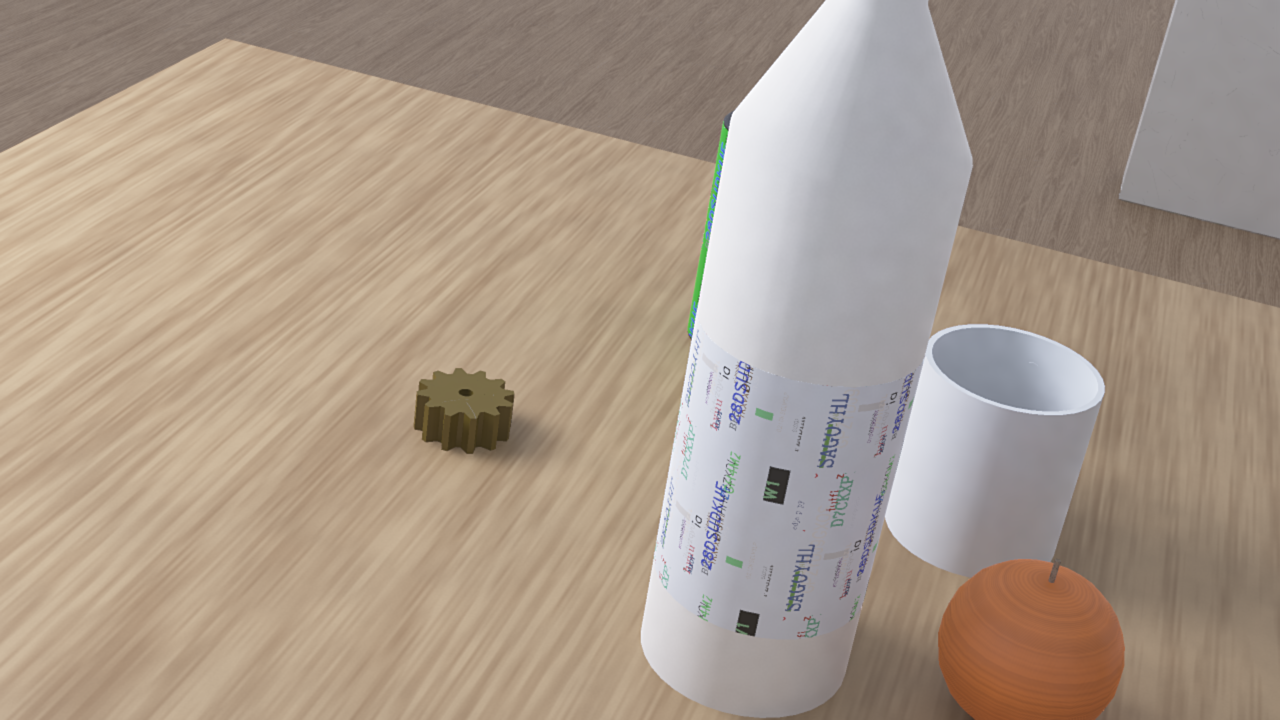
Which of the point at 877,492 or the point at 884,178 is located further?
the point at 877,492

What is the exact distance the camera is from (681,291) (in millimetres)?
1020

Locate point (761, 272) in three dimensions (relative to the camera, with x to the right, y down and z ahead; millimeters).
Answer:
(43, -31, 608)

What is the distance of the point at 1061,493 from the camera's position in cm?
79.0

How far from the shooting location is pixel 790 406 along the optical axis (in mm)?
624

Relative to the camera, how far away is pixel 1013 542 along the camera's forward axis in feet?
2.598

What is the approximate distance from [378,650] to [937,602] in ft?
0.835

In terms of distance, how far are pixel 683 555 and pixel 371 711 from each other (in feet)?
0.442

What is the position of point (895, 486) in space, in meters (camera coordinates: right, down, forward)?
(0.122, 0.060, 0.822)

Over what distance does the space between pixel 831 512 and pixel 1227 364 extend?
19.02 inches

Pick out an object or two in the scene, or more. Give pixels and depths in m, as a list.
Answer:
- mug [991,453]: 0.770 m

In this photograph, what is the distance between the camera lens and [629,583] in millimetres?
760

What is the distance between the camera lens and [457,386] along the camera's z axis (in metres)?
0.848

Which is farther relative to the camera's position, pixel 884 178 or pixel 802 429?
pixel 802 429

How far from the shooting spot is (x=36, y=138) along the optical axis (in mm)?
1081

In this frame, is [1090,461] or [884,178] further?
[1090,461]

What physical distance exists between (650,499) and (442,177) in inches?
14.68

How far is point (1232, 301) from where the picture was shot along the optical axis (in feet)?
3.673
